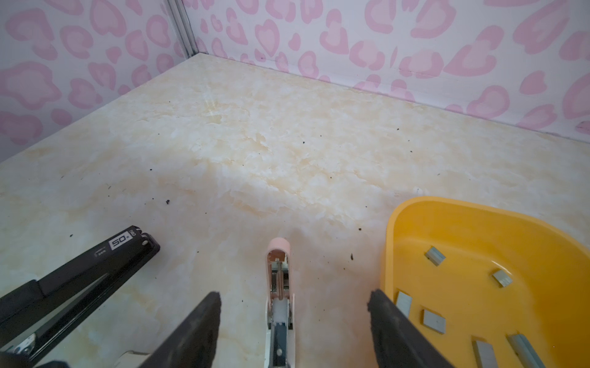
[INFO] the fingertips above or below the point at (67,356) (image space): above
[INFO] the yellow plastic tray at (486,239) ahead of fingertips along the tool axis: 0.105 m
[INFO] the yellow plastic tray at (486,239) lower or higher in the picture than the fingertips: higher
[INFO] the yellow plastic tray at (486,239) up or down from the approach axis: down
